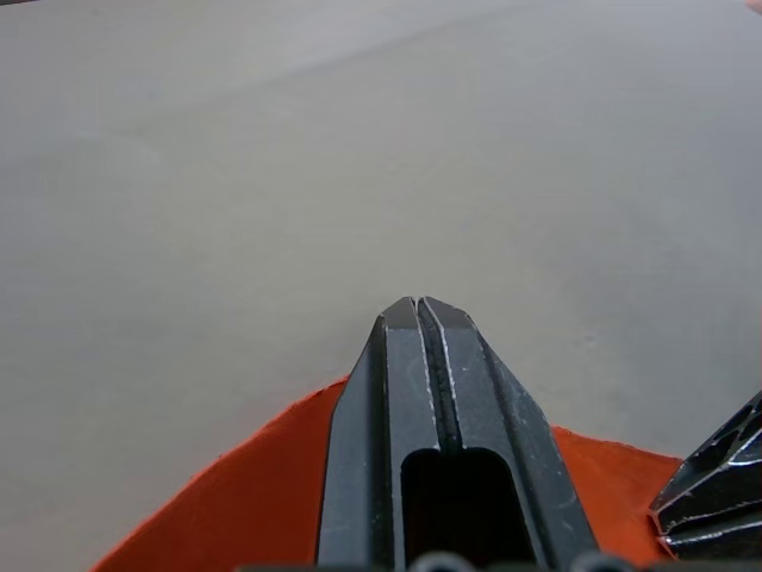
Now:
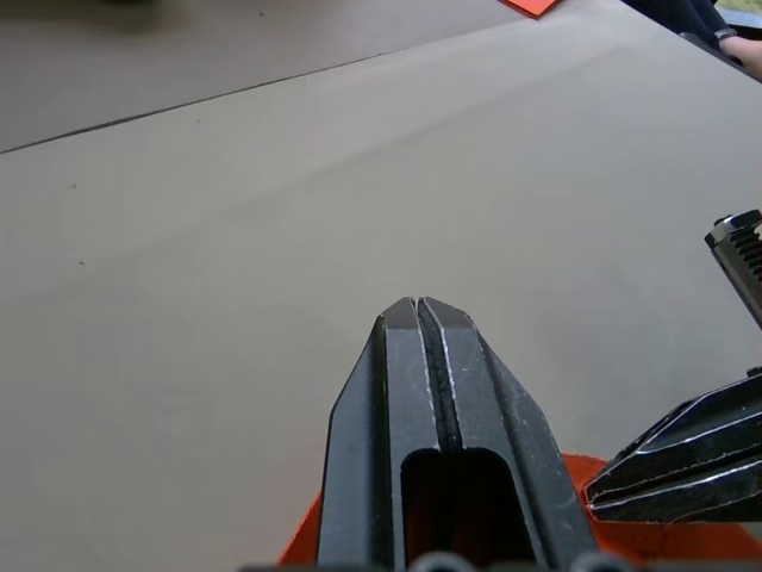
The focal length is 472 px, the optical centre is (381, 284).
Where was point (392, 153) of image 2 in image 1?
[356, 54]
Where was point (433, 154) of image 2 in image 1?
[409, 59]
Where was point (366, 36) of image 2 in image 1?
out of view
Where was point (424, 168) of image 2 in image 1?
[397, 75]
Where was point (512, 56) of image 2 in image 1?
out of view
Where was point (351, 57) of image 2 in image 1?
out of view
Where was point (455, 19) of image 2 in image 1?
out of view
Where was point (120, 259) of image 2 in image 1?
out of view
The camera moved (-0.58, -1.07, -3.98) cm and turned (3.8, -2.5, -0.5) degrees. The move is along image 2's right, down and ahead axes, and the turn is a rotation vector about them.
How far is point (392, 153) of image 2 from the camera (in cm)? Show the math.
Match in image 1: (356, 54)
Lens distortion: small
Corrected for the turn = (356, 54) rotated by (-3.8, 2.5, 0.5) degrees = (379, 92)
Parallax in y = 92 - 153 = -61 px
Pixels from centre = 92 - 284 = -192 px
Depth = (focal length · move down - pixels from centre · move ahead) / parallax = (472 · (-1.07) - (-192) · (-3.98)) / (-61) = (-505.04 - 764.16) / (-61) = -1269.2 / (-61) = 20.8 cm
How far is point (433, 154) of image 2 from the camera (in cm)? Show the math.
Match in image 1: (409, 59)
Lens distortion: small
Corrected for the turn = (409, 59) rotated by (-3.8, 2.5, 0.5) degrees = (430, 96)
Parallax in y = 96 - 154 = -58 px
Pixels from centre = 96 - 284 = -188 px
Depth = (focal length · move down - pixels from centre · move ahead) / parallax = (472 · (-1.07) - (-188) · (-3.98)) / (-58) = (-505.04 - 748.24) / (-58) = -1253.28 / (-58) = 21.6 cm
